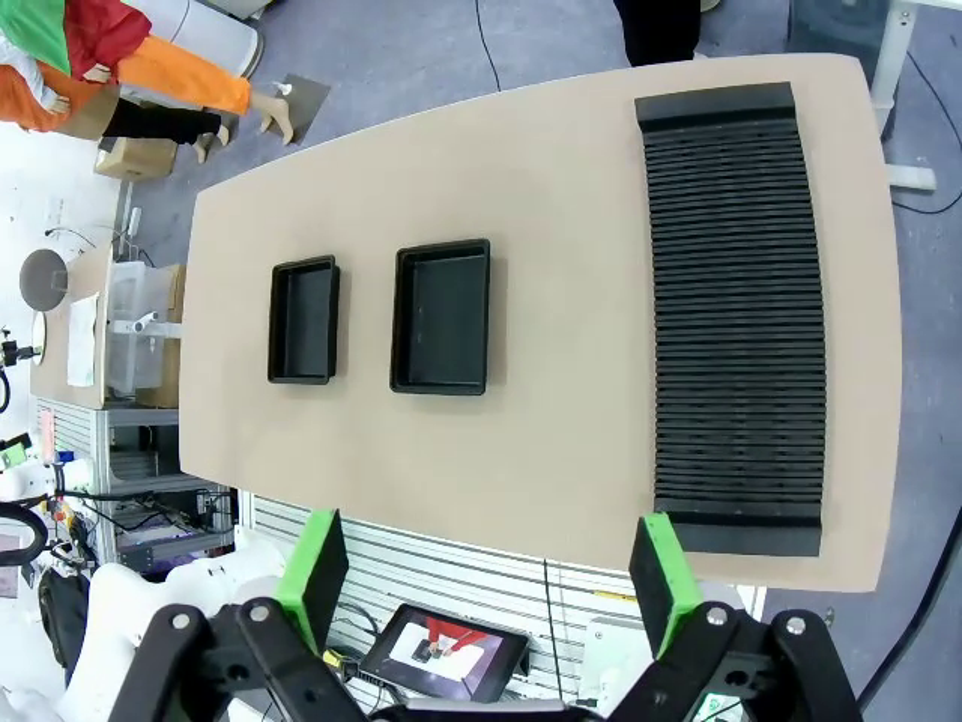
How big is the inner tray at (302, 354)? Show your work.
Real size: about 19.0 cm
Edges: (301, 382), (306, 260)
Size in pixels = sqrt((306 - 301)^2 + (382 - 260)^2) = 122 px
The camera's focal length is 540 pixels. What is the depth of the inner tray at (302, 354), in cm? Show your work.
Distance = focal length * real size / size in pixels = 540 * 19.0 / 122 = 84.1 cm
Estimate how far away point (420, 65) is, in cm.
179.0
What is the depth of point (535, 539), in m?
0.62
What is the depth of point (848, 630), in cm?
109.6
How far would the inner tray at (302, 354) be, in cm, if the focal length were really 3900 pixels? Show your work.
Distance = focal length * real size / size in pixels = 3900 * 19.0 / 122 = 607.4 cm
